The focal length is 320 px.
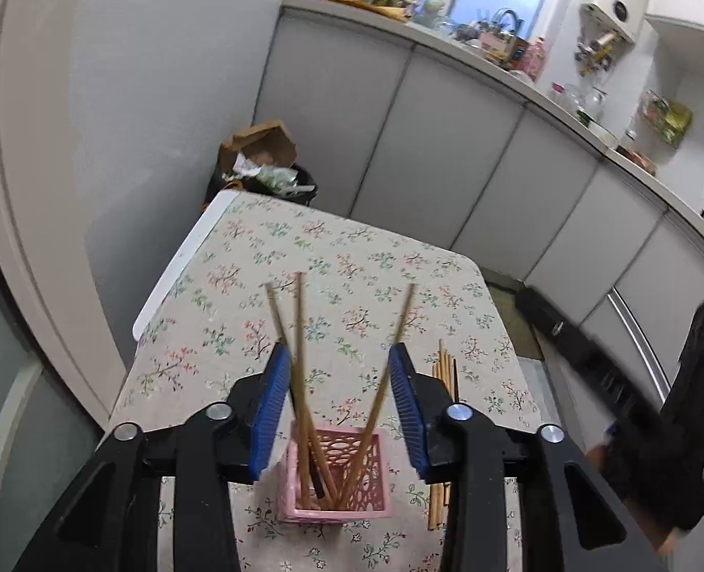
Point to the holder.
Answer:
(334, 474)

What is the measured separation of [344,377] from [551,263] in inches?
43.11

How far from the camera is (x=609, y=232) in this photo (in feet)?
2.640

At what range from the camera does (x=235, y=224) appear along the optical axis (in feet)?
1.690

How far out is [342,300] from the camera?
48.3 cm

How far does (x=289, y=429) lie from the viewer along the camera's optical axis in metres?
0.314

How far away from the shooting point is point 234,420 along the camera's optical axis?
74mm

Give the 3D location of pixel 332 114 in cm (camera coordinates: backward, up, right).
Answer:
(-86.4, 51.7, -5.6)

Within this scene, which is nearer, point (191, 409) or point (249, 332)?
point (191, 409)

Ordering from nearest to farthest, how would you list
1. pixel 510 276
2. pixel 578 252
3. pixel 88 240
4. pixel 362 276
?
pixel 88 240, pixel 362 276, pixel 578 252, pixel 510 276

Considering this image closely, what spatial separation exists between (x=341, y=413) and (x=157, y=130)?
50.3 centimetres

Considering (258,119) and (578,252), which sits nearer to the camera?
(258,119)

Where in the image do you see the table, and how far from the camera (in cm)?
(342,267), 53.6 cm

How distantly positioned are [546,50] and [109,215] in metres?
1.830

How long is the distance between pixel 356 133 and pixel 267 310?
2.322 feet

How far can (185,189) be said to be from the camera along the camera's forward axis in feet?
1.956

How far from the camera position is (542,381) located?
95.8 cm

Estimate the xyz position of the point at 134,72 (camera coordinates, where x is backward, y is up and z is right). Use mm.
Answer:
(-270, 277, -283)

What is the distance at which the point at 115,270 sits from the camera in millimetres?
410
